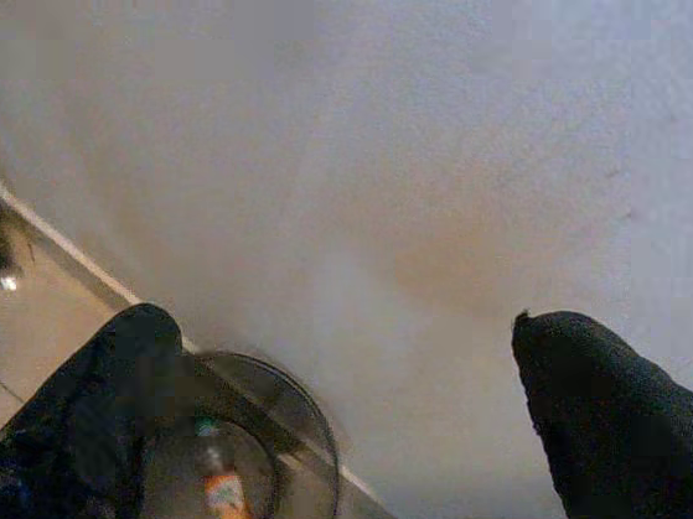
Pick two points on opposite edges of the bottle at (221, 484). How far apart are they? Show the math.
Physical size ≈ 4.6 cm
Endpoints: (205, 488), (240, 480)
Size in pixels = √((240 - 205)² + (488 - 480)²) = 36 px
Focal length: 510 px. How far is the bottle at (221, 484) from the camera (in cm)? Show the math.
Depth = focal length · physical size / size in pixels = 510 · 4.6 / 36 = 65.2 cm
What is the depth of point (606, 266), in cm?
21.8
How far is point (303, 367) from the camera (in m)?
0.51
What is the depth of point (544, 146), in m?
0.20
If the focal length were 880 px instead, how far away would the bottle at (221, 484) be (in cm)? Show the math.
Depth = focal length · physical size / size in pixels = 880 · 4.6 / 36 = 112.4 cm
